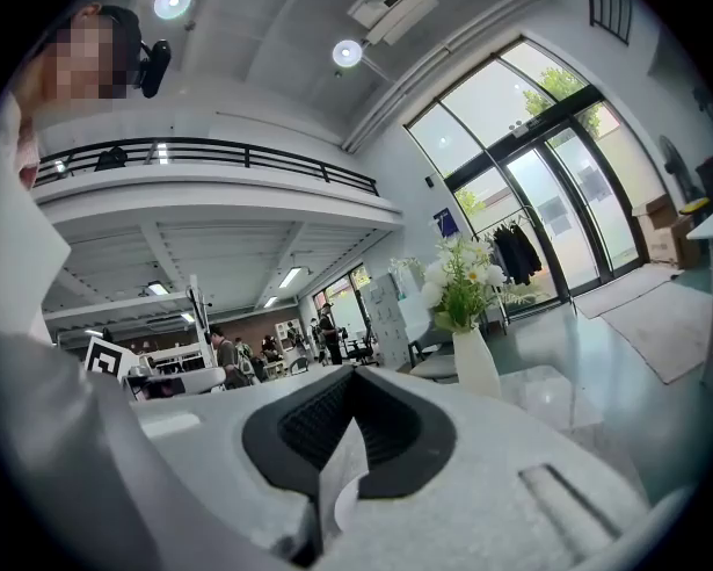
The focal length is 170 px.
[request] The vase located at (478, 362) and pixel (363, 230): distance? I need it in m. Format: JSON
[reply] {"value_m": 3.59}
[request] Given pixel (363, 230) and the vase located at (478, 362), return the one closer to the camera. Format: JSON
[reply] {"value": "vase located at (478, 362)"}
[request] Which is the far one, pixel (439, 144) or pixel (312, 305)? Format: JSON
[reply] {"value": "pixel (312, 305)"}
